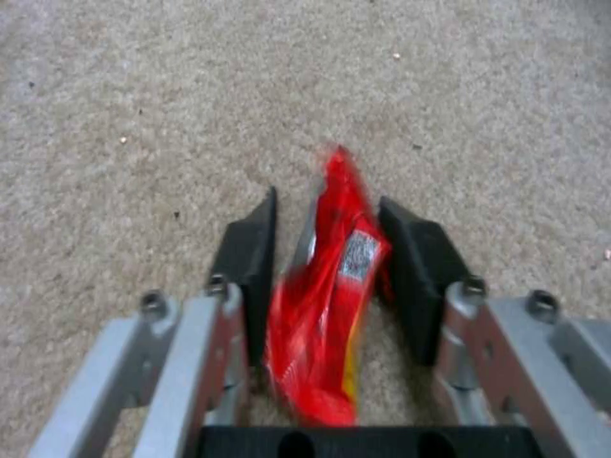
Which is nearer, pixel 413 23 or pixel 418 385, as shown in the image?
pixel 418 385

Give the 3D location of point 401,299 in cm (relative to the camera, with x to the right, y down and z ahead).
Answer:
(3.2, 1.7, 10.4)

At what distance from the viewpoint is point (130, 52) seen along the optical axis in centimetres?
18.4

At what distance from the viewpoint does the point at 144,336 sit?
0.239 feet

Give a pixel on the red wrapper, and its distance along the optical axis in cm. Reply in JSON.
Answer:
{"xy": [331, 279], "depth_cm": 9.9}

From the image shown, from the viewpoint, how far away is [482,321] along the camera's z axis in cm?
7.2

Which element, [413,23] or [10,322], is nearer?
[10,322]

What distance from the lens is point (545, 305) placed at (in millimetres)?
71

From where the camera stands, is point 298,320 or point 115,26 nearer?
point 298,320

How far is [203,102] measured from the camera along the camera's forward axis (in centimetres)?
16.5

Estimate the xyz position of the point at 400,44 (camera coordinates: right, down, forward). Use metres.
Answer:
(0.058, -0.087, 0.192)

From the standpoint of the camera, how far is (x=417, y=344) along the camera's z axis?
93 millimetres

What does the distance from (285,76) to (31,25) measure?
0.549 feet

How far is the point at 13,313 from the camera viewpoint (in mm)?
113

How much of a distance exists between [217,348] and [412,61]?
0.561ft

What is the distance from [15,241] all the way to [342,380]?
0.453 feet

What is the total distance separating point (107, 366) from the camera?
0.206 ft

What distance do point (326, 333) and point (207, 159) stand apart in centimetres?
9.0
